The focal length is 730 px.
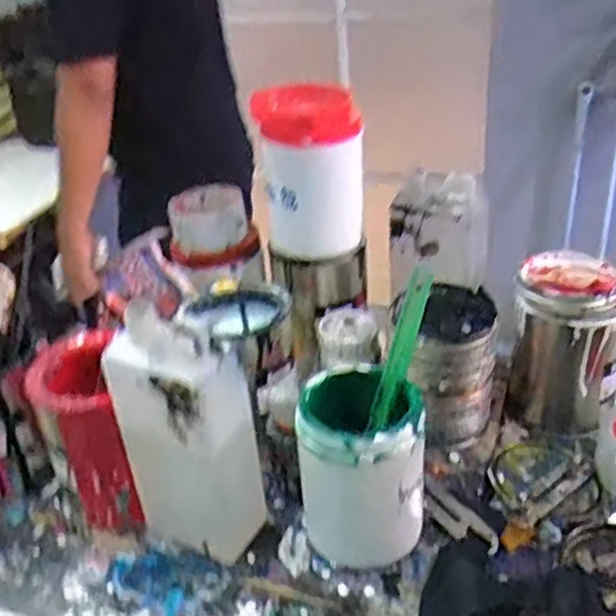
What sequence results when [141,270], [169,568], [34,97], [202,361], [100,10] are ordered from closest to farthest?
[202,361] → [169,568] → [141,270] → [100,10] → [34,97]

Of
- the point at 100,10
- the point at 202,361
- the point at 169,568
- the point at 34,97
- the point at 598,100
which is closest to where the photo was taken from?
the point at 202,361

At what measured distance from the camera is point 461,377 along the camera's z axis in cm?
68.1

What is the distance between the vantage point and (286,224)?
76.1 cm

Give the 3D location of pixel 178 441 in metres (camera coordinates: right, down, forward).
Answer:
(-0.100, 0.103, 0.566)

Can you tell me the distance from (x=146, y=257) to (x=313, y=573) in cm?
35.8

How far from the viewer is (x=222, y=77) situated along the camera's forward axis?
1465mm

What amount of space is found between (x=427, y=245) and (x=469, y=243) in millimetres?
45

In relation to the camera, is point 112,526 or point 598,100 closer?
point 112,526

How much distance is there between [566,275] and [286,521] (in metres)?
0.370

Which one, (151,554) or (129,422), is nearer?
(129,422)

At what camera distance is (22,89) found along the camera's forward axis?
6.685 ft

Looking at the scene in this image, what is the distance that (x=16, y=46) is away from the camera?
197.8 cm

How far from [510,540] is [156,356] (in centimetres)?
34.2

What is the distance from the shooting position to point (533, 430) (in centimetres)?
79.5

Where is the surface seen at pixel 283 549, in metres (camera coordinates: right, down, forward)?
(-0.021, 0.209, 0.632)

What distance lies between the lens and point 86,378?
66.1cm

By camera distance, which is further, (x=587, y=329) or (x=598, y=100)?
(x=598, y=100)

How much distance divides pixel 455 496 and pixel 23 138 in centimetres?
183.7

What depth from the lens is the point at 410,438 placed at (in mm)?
545

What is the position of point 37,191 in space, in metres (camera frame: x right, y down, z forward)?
(-0.763, -0.330, 2.088)

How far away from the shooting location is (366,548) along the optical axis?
616 mm

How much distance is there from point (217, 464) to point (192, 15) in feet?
3.415
